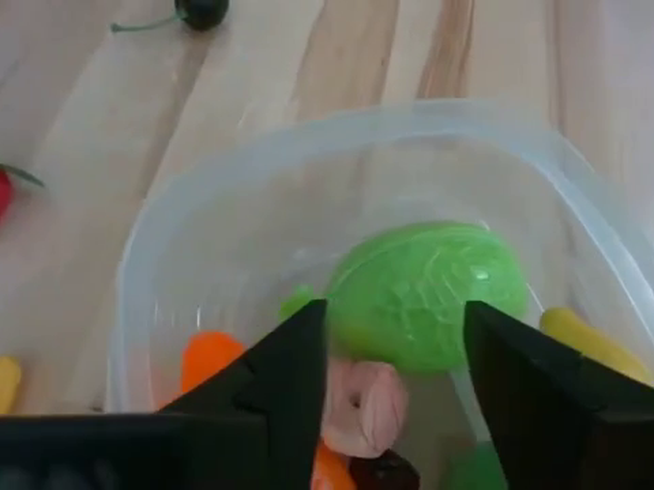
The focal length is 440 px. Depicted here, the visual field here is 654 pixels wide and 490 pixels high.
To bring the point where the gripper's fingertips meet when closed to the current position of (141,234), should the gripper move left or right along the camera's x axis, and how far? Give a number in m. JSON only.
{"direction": "left", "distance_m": 0.070}

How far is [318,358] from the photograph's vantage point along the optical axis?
88mm

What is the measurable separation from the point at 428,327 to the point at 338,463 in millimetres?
45

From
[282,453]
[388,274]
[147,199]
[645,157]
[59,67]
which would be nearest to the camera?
[282,453]

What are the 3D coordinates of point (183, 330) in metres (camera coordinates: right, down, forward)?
(-0.049, 0.029, 0.157)

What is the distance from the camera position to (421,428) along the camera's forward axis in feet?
0.523

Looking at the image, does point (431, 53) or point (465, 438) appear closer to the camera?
point (465, 438)

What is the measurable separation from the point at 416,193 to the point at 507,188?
0.042 m

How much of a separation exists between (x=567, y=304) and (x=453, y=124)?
9.0 centimetres

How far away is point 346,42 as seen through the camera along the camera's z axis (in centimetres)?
23.4

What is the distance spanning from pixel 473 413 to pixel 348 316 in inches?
2.78

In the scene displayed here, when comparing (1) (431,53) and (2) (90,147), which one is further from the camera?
(1) (431,53)

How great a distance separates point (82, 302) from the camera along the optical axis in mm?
167

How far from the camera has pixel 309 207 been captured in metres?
0.186

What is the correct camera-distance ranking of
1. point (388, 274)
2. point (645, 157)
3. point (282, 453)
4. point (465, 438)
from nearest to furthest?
1. point (282, 453)
2. point (388, 274)
3. point (465, 438)
4. point (645, 157)

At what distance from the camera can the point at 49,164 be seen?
0.188 meters

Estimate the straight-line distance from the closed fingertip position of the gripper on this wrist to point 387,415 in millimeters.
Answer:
32

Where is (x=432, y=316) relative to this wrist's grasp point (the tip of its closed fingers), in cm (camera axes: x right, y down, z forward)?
(1.1, 0.3, 1.9)

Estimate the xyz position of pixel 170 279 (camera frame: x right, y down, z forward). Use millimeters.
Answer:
(-49, 11, 146)

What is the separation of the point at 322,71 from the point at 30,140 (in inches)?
5.17

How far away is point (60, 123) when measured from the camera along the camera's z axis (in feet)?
0.642

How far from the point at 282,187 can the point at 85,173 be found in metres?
0.080

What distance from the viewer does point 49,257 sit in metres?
0.173

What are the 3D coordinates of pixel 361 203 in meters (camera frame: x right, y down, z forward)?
(0.015, -0.018, 0.191)

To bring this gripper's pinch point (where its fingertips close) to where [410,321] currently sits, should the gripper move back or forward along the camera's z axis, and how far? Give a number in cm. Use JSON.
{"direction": "forward", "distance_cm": 1.9}

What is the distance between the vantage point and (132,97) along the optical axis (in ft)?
0.673
